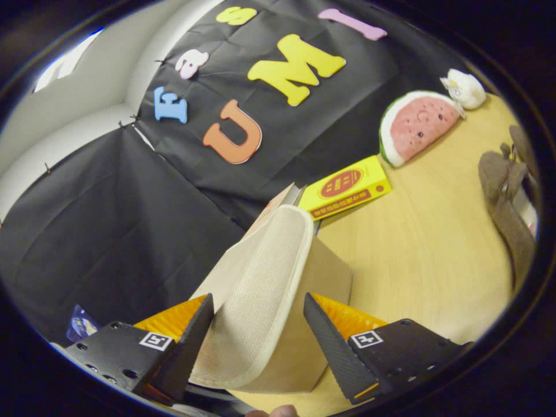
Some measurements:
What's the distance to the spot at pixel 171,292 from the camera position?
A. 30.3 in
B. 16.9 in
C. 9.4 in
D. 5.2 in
A
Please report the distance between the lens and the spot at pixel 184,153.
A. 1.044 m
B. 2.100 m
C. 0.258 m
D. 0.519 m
A
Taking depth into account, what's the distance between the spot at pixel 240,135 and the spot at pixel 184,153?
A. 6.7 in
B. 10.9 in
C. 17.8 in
C
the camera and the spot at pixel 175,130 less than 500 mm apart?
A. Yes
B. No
B
